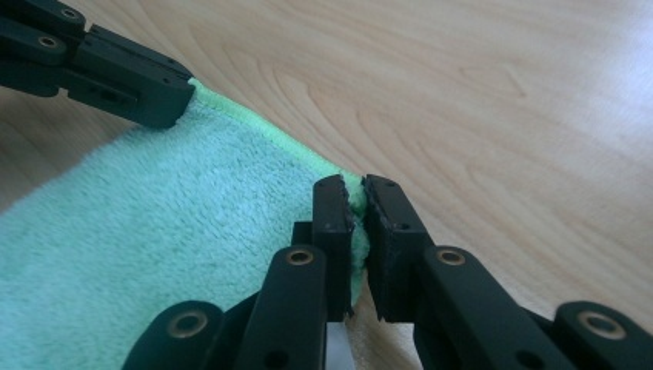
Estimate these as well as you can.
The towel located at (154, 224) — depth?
About 110 mm.
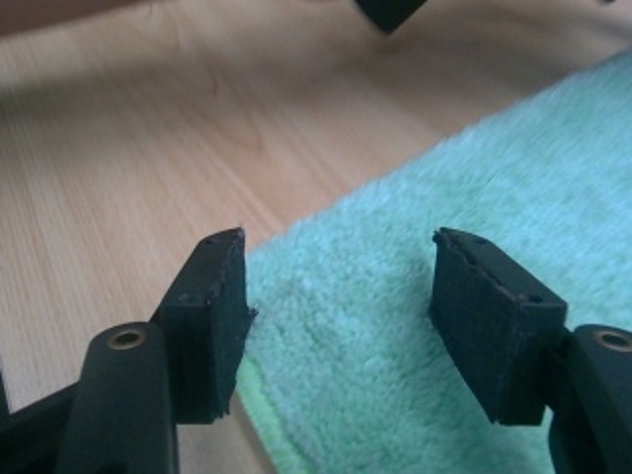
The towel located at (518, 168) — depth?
About 139 mm.
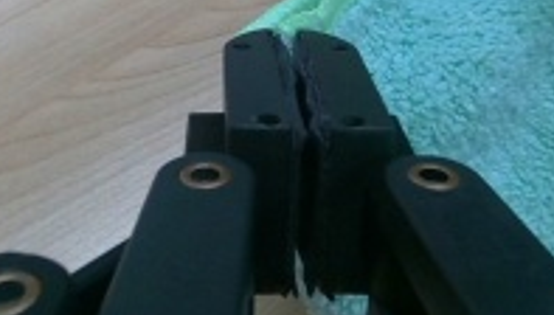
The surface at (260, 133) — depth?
About 82 mm.
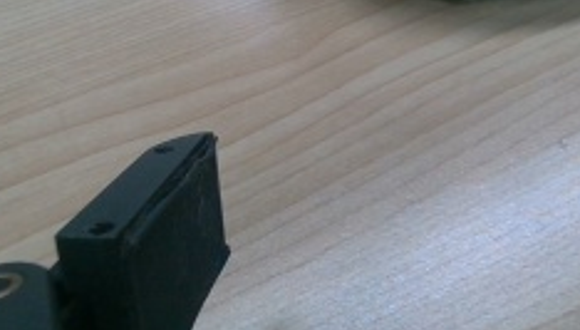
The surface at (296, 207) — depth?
About 147 mm.
